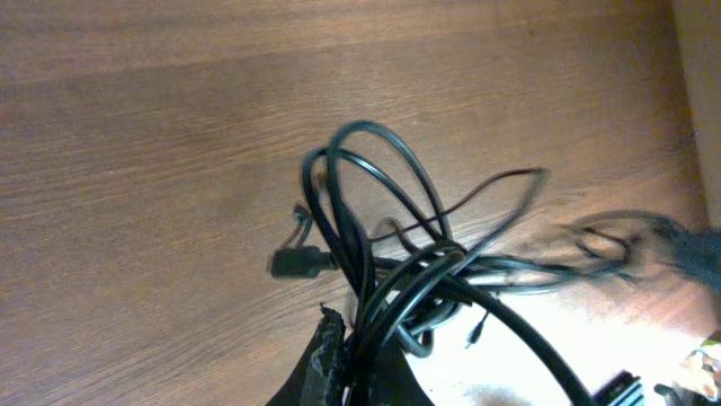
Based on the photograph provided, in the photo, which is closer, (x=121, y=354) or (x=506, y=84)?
(x=121, y=354)

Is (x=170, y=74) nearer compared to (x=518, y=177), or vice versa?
(x=170, y=74)

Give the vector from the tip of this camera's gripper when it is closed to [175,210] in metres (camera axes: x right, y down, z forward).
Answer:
(-0.170, -0.028, 0.239)

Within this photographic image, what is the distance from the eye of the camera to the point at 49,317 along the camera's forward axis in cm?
29.3

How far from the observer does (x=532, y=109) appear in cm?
53.5

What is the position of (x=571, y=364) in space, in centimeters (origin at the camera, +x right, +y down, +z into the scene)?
(32.4, 24.8, 55.8)

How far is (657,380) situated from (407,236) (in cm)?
59.9

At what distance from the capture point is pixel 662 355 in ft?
2.182

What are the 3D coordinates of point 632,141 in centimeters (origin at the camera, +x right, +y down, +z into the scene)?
(48.0, -11.0, 64.1)

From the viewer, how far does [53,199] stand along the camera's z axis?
0.296 metres

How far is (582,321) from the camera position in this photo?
22.55 inches

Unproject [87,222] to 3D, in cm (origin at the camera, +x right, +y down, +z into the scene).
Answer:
(-23.1, 1.6, 30.5)

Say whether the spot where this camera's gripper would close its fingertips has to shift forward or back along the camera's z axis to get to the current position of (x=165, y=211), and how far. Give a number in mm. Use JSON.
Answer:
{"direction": "forward", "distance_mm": 235}

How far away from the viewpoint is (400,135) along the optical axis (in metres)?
0.438

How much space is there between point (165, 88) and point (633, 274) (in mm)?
757

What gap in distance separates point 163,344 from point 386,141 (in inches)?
12.05

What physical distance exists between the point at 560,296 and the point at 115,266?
57.3cm

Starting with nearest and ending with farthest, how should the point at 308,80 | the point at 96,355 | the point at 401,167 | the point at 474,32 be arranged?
the point at 96,355, the point at 308,80, the point at 401,167, the point at 474,32

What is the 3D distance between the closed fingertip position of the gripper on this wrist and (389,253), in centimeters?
33.7

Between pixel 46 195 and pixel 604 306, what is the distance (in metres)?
0.744

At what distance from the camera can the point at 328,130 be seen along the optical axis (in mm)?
399

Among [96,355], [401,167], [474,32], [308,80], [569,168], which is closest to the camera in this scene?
[96,355]

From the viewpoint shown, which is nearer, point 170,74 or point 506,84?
point 170,74

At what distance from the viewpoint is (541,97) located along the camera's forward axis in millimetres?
544

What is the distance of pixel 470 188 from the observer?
1.579 feet

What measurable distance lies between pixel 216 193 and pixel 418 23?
31.7 centimetres

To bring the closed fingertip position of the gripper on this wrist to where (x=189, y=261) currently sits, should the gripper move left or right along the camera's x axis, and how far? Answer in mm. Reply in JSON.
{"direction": "left", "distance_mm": 158}
